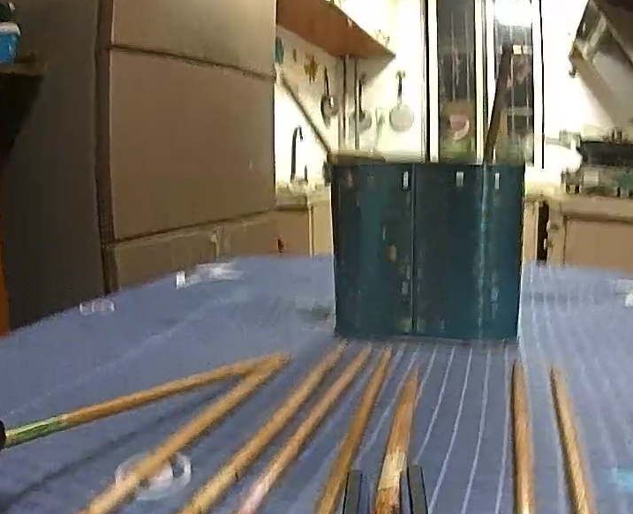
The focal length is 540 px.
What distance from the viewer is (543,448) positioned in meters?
0.229

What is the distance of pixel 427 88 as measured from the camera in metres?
3.509

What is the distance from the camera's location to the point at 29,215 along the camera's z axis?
3.328ft

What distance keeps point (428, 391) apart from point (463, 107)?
11.428 feet

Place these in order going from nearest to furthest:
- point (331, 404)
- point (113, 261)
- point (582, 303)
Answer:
point (331, 404) < point (582, 303) < point (113, 261)

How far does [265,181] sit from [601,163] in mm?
1435

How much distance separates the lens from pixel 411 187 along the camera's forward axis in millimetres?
384

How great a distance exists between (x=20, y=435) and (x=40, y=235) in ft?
3.029

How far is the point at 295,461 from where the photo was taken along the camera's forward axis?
23.4 centimetres

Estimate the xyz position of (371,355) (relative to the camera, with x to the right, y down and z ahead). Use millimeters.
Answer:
(39, 69, 380)

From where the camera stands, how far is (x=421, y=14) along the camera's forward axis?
3.388 metres

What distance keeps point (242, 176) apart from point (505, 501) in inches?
44.15

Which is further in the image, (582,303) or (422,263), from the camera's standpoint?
(582,303)

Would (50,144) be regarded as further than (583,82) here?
No

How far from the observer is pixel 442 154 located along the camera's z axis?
11.725ft

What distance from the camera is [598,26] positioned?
201.7 centimetres

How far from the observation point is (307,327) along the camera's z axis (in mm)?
461

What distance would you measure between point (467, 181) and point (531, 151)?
3329 mm

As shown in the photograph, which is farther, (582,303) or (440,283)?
(582,303)

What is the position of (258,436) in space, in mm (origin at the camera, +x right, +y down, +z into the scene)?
(-29, 85, 250)

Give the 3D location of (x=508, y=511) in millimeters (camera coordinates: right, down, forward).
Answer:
(72, 96, 181)

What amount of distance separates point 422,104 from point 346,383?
3.391 m

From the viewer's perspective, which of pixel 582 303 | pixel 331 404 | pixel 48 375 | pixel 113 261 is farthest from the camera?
pixel 113 261
